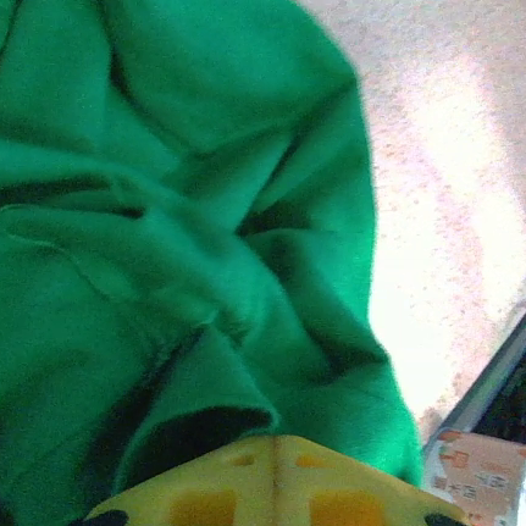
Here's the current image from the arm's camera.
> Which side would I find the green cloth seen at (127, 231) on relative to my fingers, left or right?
Left
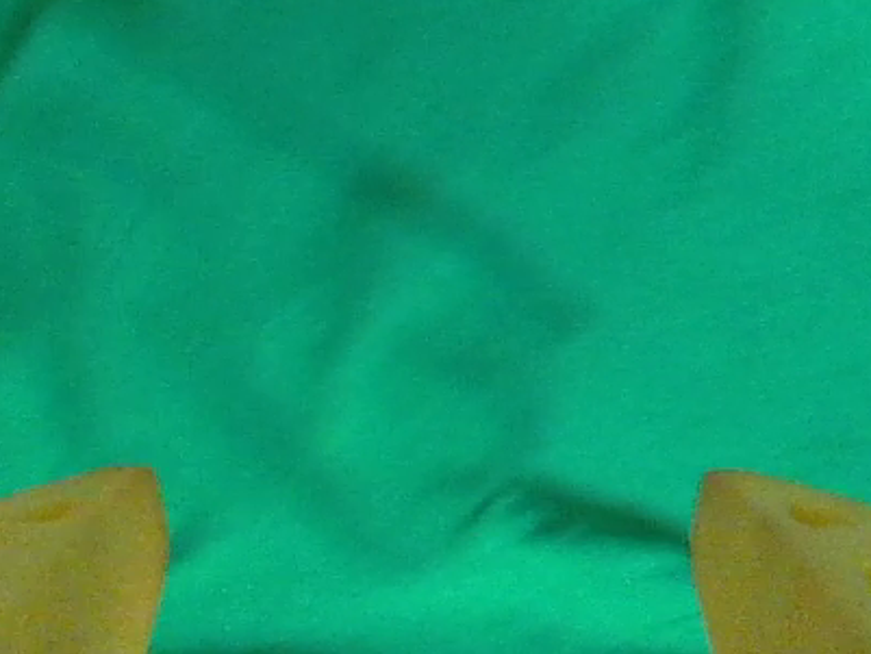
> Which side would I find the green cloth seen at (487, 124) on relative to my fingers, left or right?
Right
